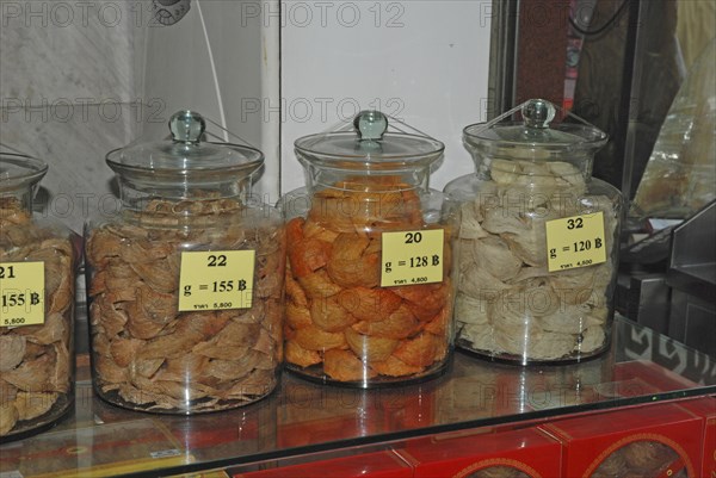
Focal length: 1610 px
Input: What is the maximum extent of the jar with orange contents at pixel <369, 256>?
(A) 0.08 m
(B) 0.32 m
(C) 0.16 m
Output: B
Input: Planning a pinch grasp on the glass jar at pixel <185, 278>: how wide is it?
(A) 0.11 m
(B) 0.39 m
(C) 0.21 m
Output: C
Input: Give me the width of the jar with orange contents at pixel <369, 256>, please.
(A) 0.06 m
(B) 0.34 m
(C) 0.10 m
(D) 0.19 m
Output: D
Input: How wide is the jar with white contents at pixel <536, 239> from the gripper's point of view?
(A) 0.09 m
(B) 0.19 m
Output: B
Input: Check the length of the jar with white contents at pixel <536, 239>.
(A) 0.54 m
(B) 0.93 m
(C) 0.31 m
Output: C
Input: What is the Euclidean distance between the jar with white contents at pixel <536, 239> and the orange dried snack at pixel <392, 324>?
(A) 0.32 m
(B) 0.21 m
Output: B
